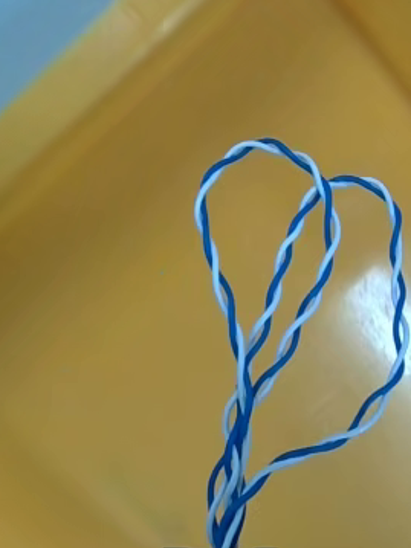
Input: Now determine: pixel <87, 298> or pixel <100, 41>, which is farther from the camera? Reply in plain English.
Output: Pixel <87, 298>, by depth.
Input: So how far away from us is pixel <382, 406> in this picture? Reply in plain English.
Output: Somewhere near 271 mm.
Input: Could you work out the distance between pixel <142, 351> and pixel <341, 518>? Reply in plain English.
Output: 125 mm
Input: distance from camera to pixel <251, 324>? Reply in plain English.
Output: It's about 257 mm away.
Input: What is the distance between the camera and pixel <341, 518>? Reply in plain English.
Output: Roughly 281 mm.
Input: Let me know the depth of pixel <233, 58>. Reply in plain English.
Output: 236 mm from the camera.
